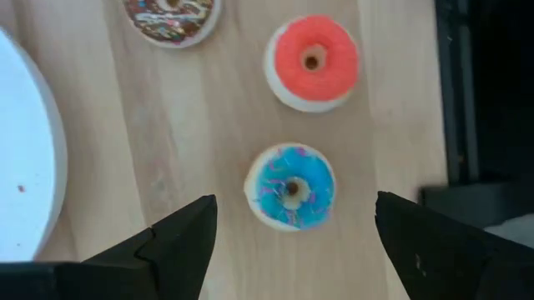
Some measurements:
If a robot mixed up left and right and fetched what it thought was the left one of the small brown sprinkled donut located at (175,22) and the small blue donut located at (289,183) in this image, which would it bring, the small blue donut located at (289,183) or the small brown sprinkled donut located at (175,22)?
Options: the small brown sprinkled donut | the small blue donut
the small blue donut
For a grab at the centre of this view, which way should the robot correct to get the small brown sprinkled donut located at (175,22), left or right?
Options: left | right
left
